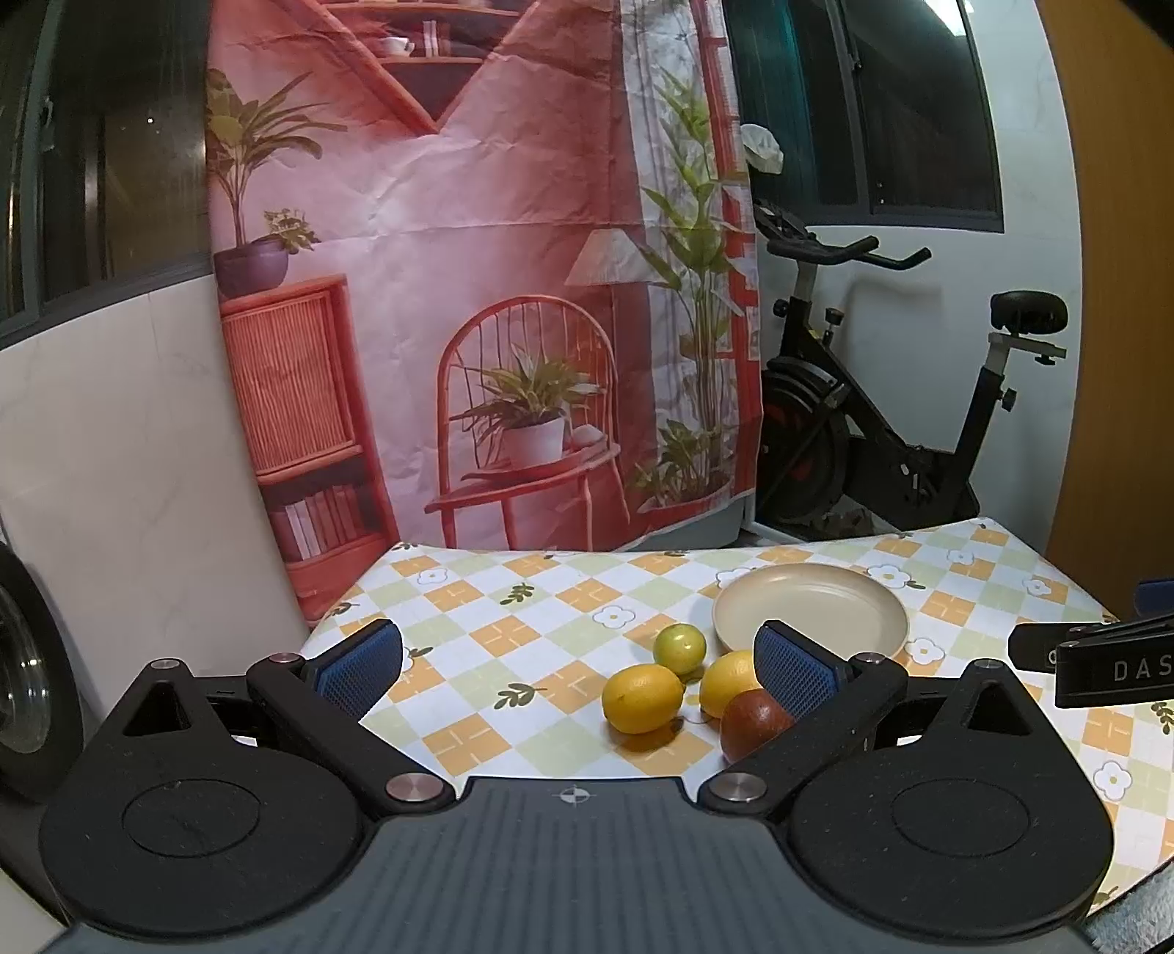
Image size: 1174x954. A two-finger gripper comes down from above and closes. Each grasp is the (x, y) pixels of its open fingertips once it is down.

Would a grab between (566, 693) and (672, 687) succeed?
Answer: No

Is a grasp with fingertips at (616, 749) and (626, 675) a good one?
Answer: Yes

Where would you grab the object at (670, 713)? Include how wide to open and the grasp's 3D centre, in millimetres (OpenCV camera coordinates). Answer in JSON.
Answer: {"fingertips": [[588, 710], [700, 703]], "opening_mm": 90, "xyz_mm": [53, 166, 411]}

